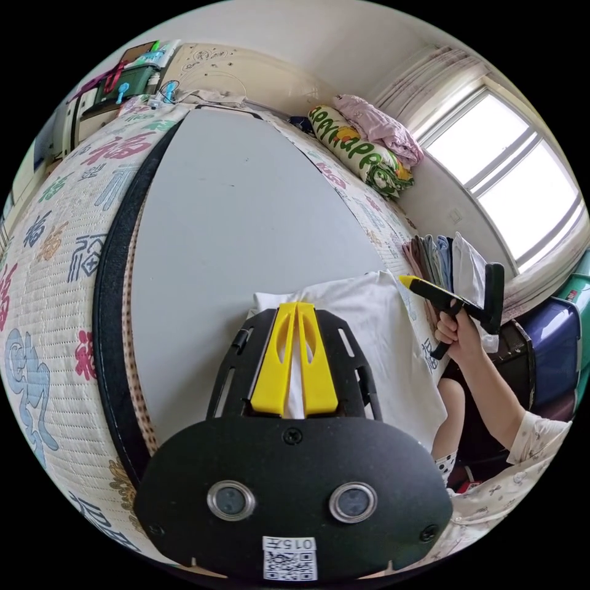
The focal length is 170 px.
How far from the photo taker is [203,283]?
0.800ft

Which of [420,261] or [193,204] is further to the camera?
[420,261]

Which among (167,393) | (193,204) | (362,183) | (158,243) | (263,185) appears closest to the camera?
(167,393)

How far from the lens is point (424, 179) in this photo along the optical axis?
1.421m

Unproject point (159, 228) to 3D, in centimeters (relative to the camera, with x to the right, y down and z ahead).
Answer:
(-24.7, -13.1, 23.7)

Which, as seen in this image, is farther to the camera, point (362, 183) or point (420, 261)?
point (362, 183)

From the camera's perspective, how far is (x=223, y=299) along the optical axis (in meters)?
0.249

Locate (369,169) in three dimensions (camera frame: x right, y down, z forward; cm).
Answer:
(69.9, -126.3, 129.8)

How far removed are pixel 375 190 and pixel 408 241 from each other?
2.652ft

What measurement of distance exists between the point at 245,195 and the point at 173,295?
0.312 m

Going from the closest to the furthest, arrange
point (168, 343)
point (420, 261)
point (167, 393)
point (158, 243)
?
point (167, 393) → point (168, 343) → point (158, 243) → point (420, 261)

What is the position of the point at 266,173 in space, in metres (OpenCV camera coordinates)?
(-0.101, -0.426, 0.482)

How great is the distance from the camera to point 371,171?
1.329m

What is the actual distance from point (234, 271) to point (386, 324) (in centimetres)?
37.8

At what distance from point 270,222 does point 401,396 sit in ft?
1.714

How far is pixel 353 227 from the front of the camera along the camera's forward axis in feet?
1.933

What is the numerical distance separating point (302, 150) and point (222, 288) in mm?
1233

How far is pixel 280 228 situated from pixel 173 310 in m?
0.287

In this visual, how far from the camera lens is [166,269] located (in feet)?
0.724

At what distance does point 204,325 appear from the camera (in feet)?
0.723

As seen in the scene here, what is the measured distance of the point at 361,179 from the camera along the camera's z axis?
1438 mm

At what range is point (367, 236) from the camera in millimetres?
616
